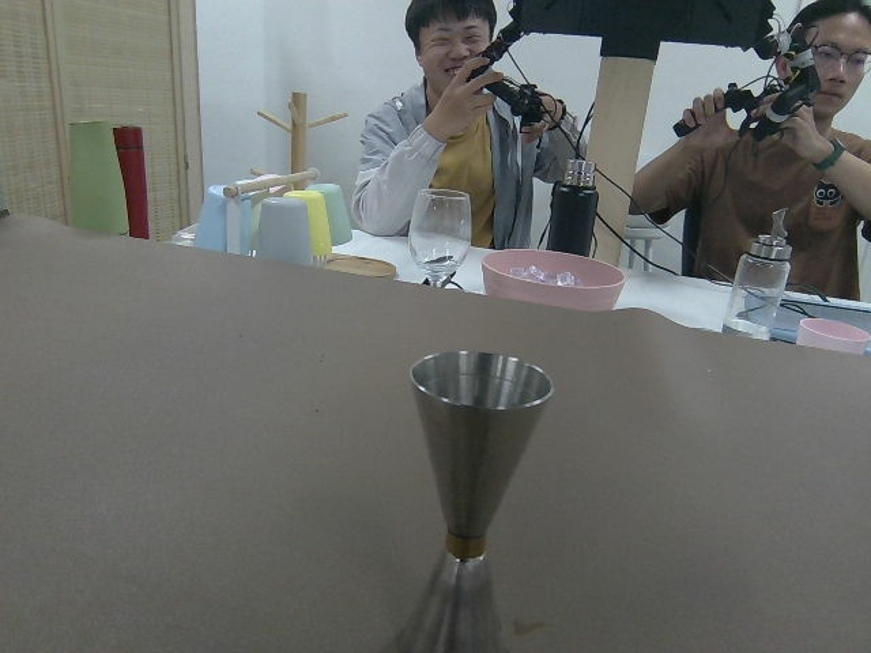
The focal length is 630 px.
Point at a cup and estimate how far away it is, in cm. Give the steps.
Location: (286, 234)
Endpoints: (259, 231), (309, 231)
Span in the image = 309 - 259 = 50 px
Physical span: about 6.3 cm
Depth = focal length * physical span / span in the image = 630 * 6.3 / 50 = 79.4 cm
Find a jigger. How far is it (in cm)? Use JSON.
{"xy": [472, 388], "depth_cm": 23.0}
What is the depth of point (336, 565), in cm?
28.4
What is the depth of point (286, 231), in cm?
80.4
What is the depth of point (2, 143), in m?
1.386
